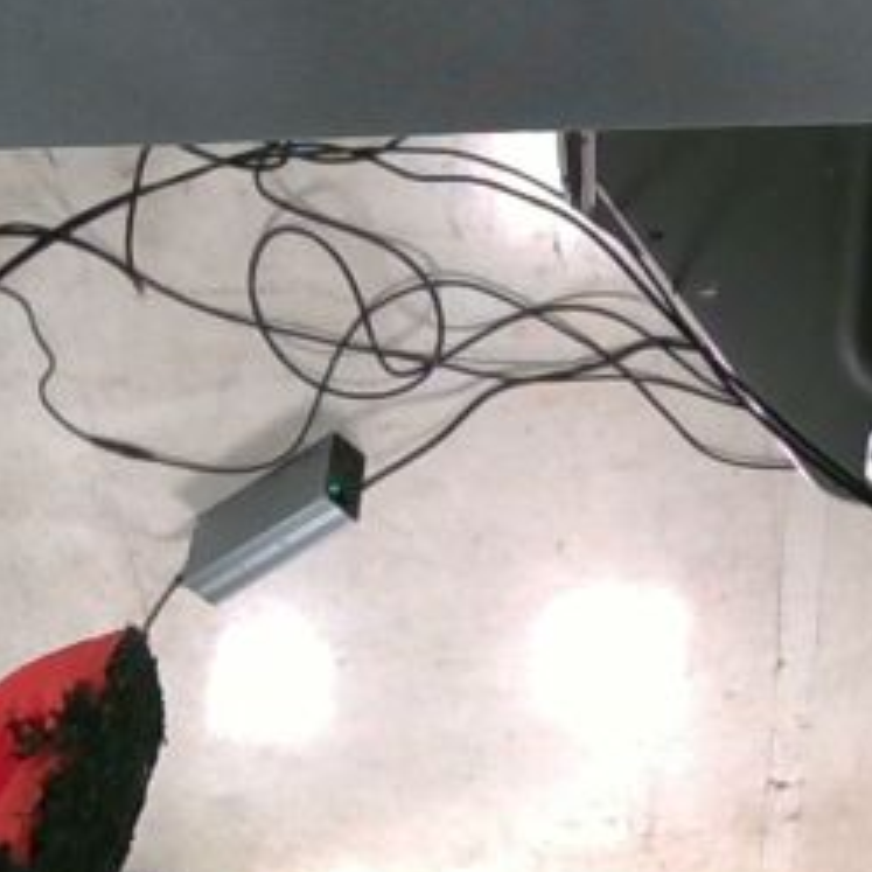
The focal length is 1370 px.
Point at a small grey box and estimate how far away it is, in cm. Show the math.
Pixel: (274, 537)
Endpoints: (181, 577), (361, 463)
Size in the image = sqrt((361 - 181)^2 + (577 - 463)^2) = 213 px
Real size ≈ 22.5 cm
Distance from the camera = focal length * real size / size in the image = 1370 * 22.5 / 213 = 144.7 cm
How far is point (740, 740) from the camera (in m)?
1.83
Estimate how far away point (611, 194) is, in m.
0.93
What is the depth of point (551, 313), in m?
1.36
